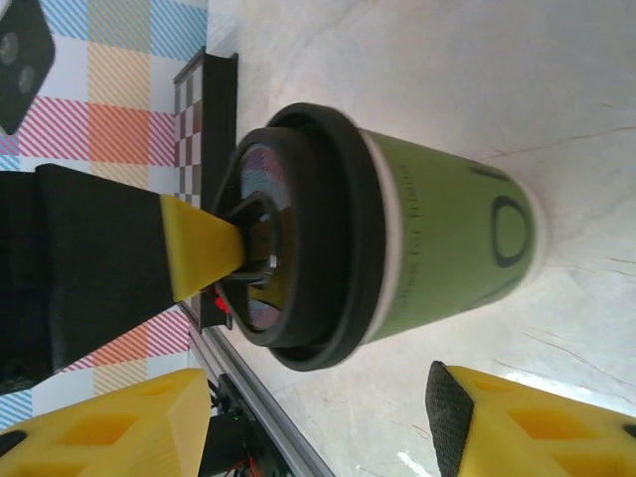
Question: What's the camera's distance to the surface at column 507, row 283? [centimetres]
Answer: 15.4 cm.

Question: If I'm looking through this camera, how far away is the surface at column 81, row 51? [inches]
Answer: 22.4 in.

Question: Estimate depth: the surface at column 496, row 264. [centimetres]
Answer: 14.2 cm.

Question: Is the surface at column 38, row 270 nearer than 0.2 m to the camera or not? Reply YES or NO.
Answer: YES.

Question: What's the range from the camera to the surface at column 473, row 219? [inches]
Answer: 5.1 in.

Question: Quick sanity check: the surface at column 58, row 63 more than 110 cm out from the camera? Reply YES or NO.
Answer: NO.

